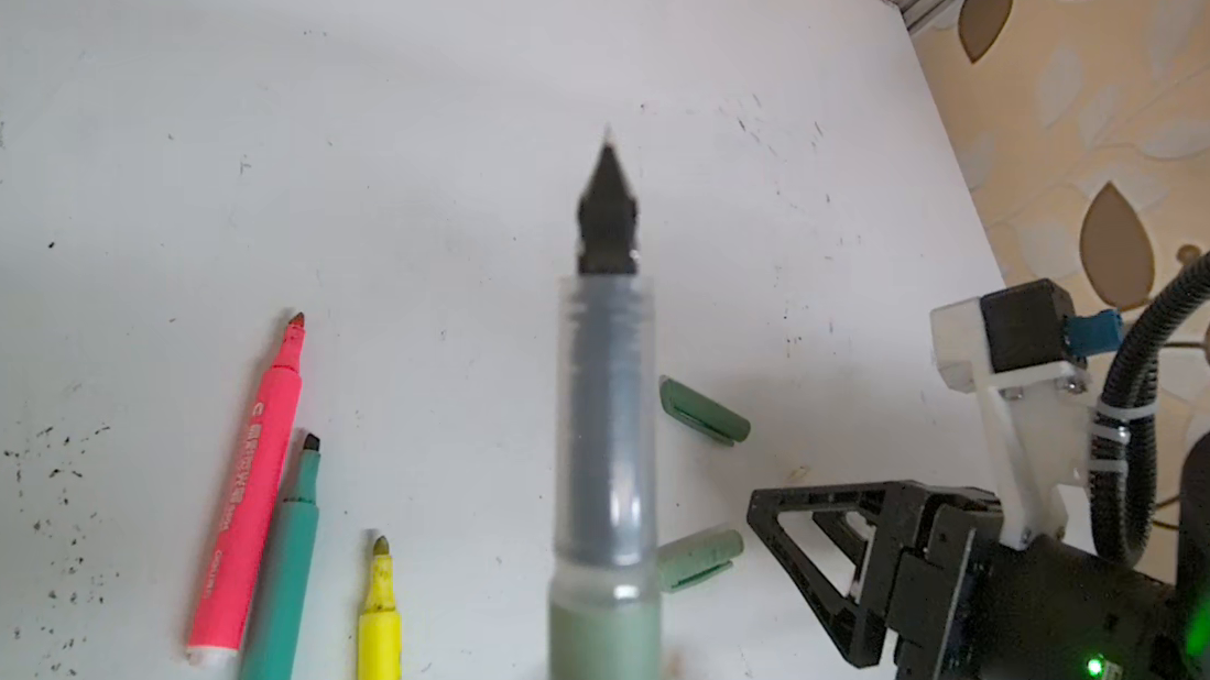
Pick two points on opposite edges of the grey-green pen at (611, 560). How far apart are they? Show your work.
Physical size ≈ 1.0 cm
Edges: (556, 562), (655, 560)
Size in pixels = √((655 − 556)² + (562 − 560)²) = 99 px
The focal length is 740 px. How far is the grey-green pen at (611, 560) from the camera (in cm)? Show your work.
Distance from the camera = focal length × physical size ÷ size in pixels = 740 × 1.0 ÷ 99 = 7.5 cm
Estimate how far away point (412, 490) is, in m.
0.305
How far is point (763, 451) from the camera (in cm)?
43.1
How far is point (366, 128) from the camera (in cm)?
35.8
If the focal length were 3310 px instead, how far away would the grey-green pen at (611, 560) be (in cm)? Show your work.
Distance from the camera = focal length × physical size ÷ size in pixels = 3310 × 1.0 ÷ 99 = 33.4 cm
